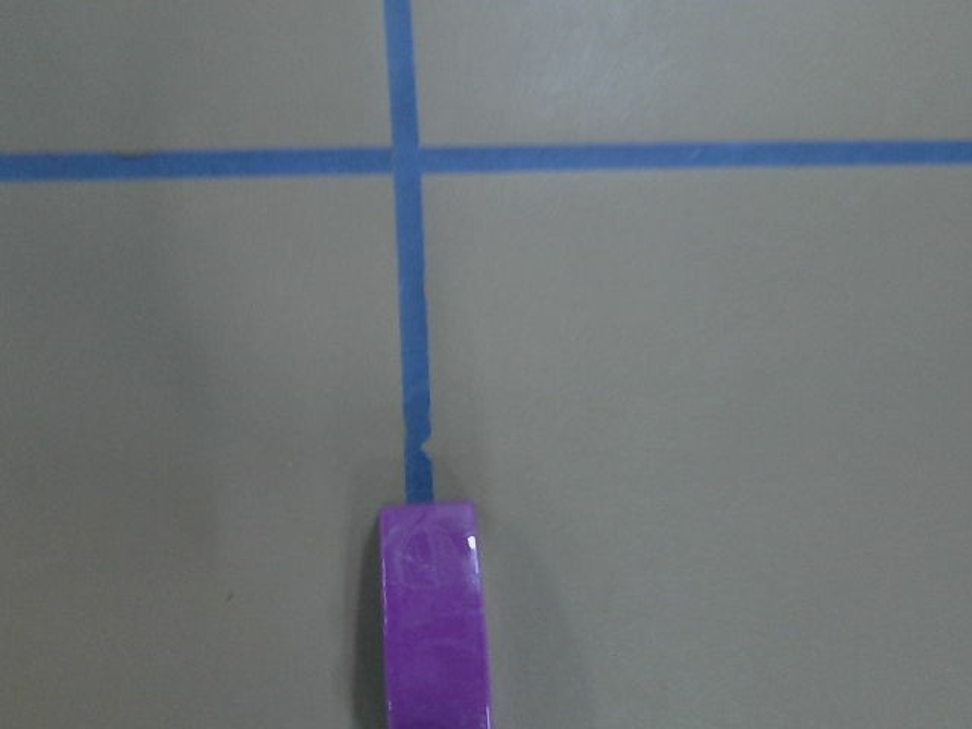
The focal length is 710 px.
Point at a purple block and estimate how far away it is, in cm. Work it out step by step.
Location: (436, 664)
Edge pixels: (385, 620), (484, 614)
Size in the image = sqrt((484 - 385)**2 + (620 - 614)**2) = 99 px
Real size ~ 3.0 cm
Distance from the camera = focal length * real size / size in the image = 710 * 3.0 / 99 = 21.5 cm
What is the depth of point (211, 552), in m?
0.24
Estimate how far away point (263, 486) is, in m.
0.24
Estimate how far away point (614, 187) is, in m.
0.27
